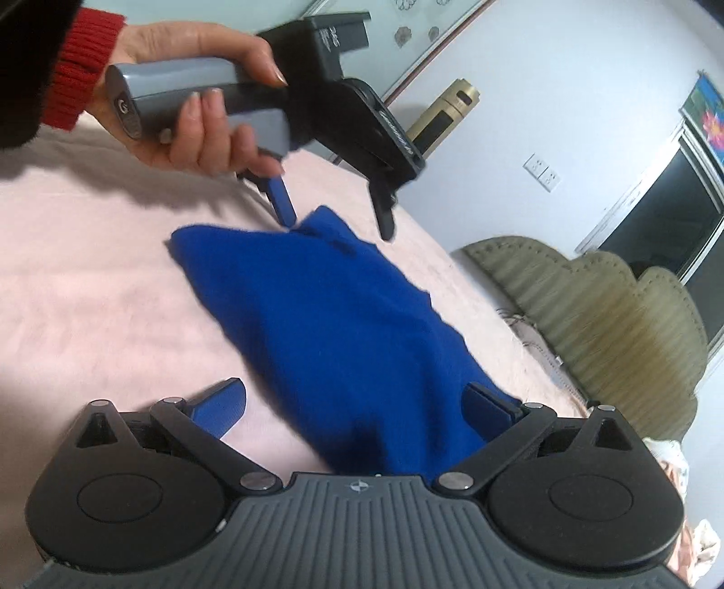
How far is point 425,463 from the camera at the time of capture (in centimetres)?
17.8

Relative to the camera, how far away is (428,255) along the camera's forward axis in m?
0.62

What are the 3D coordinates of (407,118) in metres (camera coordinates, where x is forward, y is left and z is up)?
(1.408, -0.233, 0.873)

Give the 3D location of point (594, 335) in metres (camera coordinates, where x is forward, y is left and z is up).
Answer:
(1.305, -1.115, -0.148)

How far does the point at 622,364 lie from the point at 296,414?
1.77 m

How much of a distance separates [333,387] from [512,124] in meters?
1.56

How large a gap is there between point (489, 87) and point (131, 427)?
170.8 cm

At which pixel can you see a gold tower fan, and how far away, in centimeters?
(446, 113), 112.5 centimeters

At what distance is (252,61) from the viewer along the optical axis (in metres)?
0.14

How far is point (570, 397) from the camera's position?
28.13 inches

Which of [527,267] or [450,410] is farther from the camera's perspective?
[527,267]

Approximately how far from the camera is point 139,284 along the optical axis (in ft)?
0.44

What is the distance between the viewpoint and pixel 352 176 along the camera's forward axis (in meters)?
0.68

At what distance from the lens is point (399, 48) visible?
1087mm

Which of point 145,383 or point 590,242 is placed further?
point 590,242

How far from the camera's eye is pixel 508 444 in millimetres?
69

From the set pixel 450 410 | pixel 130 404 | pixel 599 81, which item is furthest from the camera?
pixel 599 81

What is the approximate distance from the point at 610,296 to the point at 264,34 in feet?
5.39
